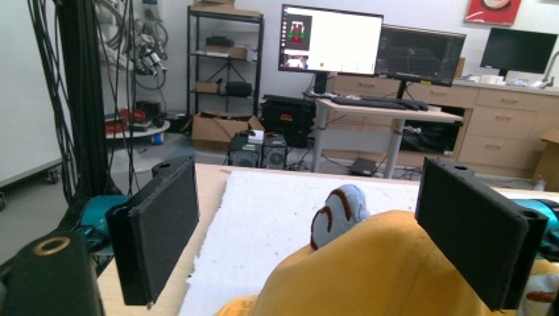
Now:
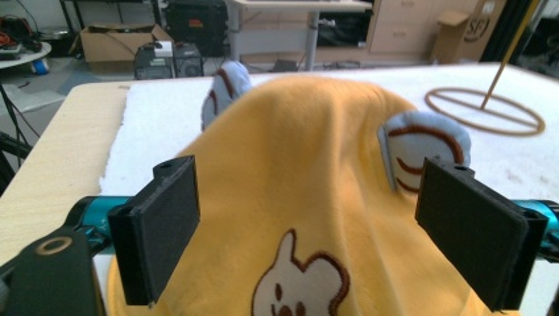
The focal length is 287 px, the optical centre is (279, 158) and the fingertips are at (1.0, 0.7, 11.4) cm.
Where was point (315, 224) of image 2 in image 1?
out of view
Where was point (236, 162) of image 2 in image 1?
[350, 289]
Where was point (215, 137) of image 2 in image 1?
[332, 259]
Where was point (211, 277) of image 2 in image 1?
out of view
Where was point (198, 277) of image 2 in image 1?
out of view
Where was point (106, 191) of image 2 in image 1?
[197, 272]
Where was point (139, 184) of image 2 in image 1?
[227, 273]
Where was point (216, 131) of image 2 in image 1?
[334, 252]
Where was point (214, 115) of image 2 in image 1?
[327, 232]
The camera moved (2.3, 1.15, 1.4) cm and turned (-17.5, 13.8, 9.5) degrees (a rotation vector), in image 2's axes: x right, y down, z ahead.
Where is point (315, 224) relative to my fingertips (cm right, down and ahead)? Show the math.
Same point in image 1: out of view, so can't triangulate
Depth ≈ 10.1 cm
Right of the camera = (x - centre x) * depth / focal length = (315 - 279) * 10.1 / 287 = 1.3 cm
Down from the camera = (y - centre y) * depth / focal length = (224 - 158) * 10.1 / 287 = 2.3 cm
Offset = (right, down, depth) - fingertips = (1.3, 2.3, 10.1) - (1.0, 0.7, 11.4) = (0.3, 1.6, -1.3) cm
Is that point where the fingertips would close? maybe
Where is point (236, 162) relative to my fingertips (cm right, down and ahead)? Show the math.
Same point in image 1: (350, 289)
Lens distortion: small
With the camera's turn undone = (350, 289) rotated by (17.5, -13.8, -9.5) degrees = (288, 185)
Disparity in x = 288 - 236 = 52 px
Pixels from centre = 288 - 279 = 9 px
Depth = (focal length * move right - pixels from centre * move ahead) / disparity = (287 * 2.3 - 9 * 1.4) / 52 = (660.1 - 12.6) / 52 = 647.5 / 52 = 12.5 cm
Right of the camera = (x - centre x) * depth / focal length = (236 - 279) * 12.5 / 287 = -1.9 cm
Down from the camera = (y - centre y) * depth / focal length = (162 - 158) * 12.5 / 287 = 0.2 cm
Offset = (right, down, depth) - fingertips = (-1.9, 0.2, 12.5) - (1.0, 0.7, 11.4) = (-2.9, -0.5, 1.1) cm
Is that point where the fingertips would close? maybe
